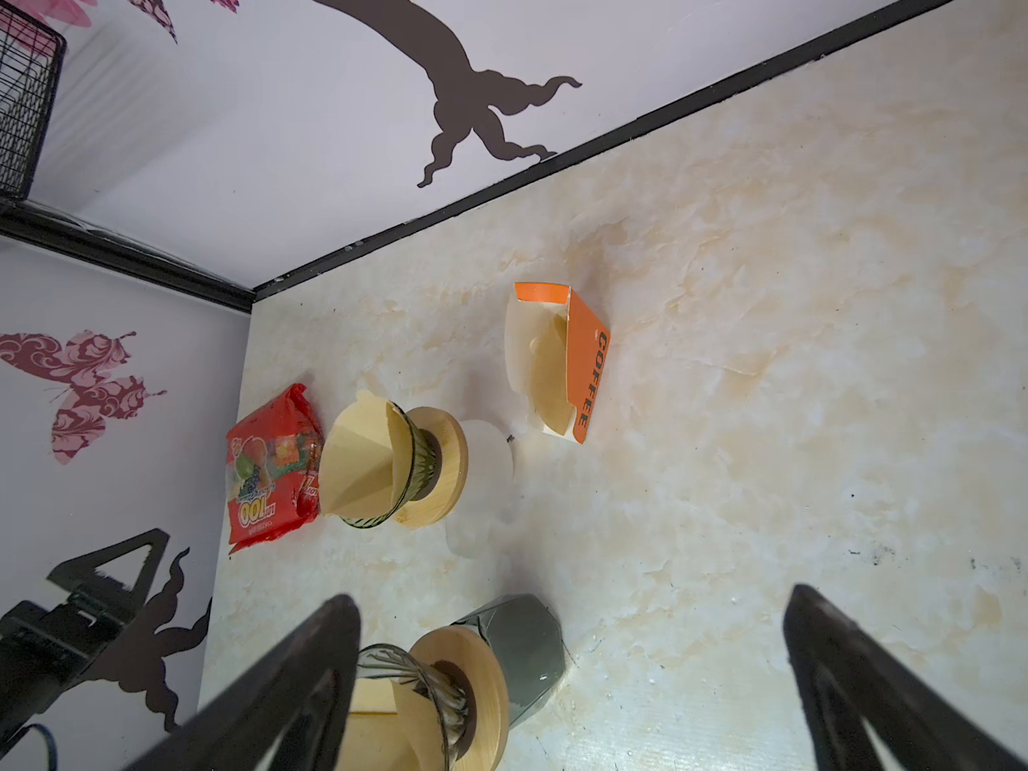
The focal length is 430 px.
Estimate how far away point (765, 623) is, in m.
0.33
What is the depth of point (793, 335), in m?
0.37
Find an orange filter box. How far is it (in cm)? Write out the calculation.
Position in the image: (556, 330)
Edges: (537, 417), (567, 286)
Size in pixels = √((567 - 537)² + (417 - 286)²) = 134 px
True size ≈ 11.9 cm
Distance from the camera = focal length × true size / size in pixels = 430 × 11.9 / 134 = 38.2 cm
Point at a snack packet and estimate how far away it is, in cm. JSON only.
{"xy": [277, 437], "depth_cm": 57.0}
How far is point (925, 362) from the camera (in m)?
0.32
